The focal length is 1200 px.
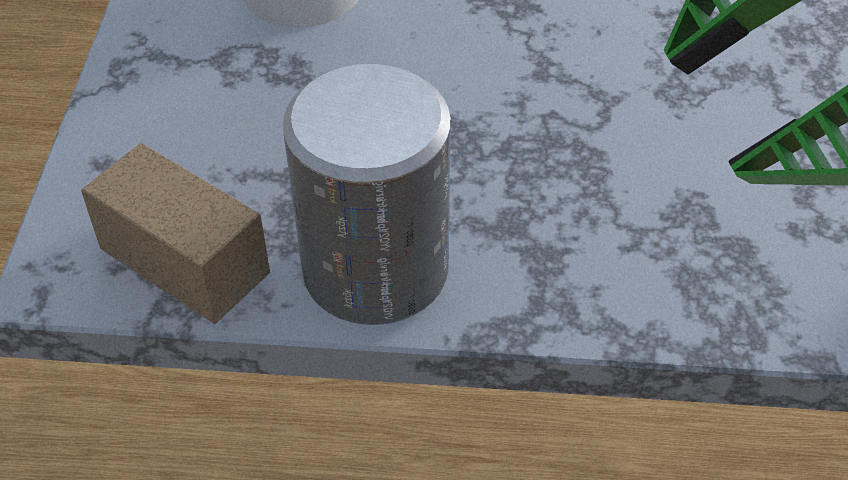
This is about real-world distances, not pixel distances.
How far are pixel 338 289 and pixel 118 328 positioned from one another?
0.113 m

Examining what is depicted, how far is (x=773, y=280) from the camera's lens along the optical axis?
0.607 m

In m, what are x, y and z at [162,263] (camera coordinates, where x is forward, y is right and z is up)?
(0.583, -0.127, -0.011)

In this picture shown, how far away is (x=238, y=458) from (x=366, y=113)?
1126 mm

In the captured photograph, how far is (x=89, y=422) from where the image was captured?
1.618 metres

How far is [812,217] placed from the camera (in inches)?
24.98

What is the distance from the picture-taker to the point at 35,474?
1567mm

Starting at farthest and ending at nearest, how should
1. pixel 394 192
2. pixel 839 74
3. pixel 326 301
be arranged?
pixel 839 74 > pixel 326 301 > pixel 394 192

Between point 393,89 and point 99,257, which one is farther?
point 99,257

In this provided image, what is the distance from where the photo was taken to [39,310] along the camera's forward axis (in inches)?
23.57

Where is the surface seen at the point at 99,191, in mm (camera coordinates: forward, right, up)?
(587, -158, 24)

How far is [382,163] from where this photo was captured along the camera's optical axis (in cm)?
51.0

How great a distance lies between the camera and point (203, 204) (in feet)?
1.906

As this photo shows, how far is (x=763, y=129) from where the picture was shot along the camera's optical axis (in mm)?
677

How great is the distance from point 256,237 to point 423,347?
97 millimetres

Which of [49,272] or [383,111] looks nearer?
[383,111]

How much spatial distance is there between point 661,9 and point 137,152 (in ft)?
1.110

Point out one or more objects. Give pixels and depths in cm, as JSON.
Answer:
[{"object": "box", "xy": [178, 231], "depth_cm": 57.0}]
